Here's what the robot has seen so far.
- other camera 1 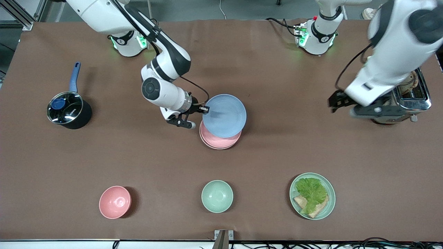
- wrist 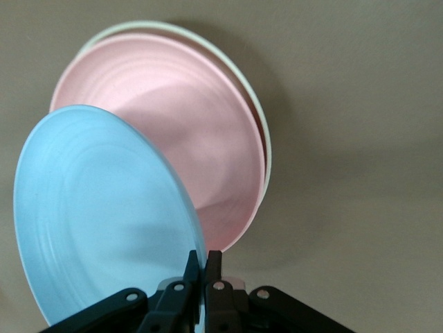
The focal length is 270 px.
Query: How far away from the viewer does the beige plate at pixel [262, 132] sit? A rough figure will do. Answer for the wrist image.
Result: 21 centimetres.
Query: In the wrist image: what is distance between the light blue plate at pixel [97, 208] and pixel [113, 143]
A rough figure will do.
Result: 6 centimetres.
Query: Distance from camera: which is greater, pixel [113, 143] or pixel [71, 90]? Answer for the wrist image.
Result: Pixel [71, 90].
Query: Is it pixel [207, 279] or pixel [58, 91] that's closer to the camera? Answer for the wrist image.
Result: Pixel [207, 279].
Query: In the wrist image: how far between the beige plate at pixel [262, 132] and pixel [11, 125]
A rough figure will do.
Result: 29 centimetres.
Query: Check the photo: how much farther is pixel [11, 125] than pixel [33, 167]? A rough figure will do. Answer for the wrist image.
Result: 10 centimetres.
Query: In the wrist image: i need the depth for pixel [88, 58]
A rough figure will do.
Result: 20 centimetres.
